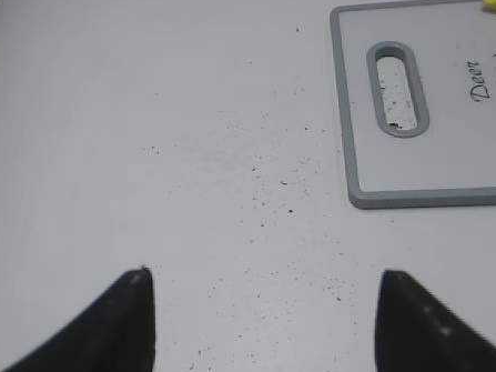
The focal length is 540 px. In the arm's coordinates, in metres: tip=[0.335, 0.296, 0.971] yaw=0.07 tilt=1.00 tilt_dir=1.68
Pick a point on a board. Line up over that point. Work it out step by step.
Board: pixel (357, 114)
Spot straight below the gripper: below the picture
Offset right in the picture: about 0.066 m
Offset up in the picture: about 0.249 m
Picture right, in the arm's axes = (cos(yaw), sin(yaw)) = (cos(0.07), sin(0.07)) = (0.998, 0.070)
Picture up, in the arm's axes = (-sin(yaw), cos(yaw)) = (-0.070, 0.998)
Move = offset right * picture right + offset up * picture up = 0.066 * (0.998, 0.070) + 0.249 * (-0.070, 0.998) = (0.048, 0.253) m
Target = tip + move = (0.335, 0.296) + (0.048, 0.253) = (0.383, 0.549) m
Length of the move = sqrt(0.048^2 + 0.253^2) = 0.258 m
Lined up before moving (within 0.02 m)? 0.258 >= 0.02, so no
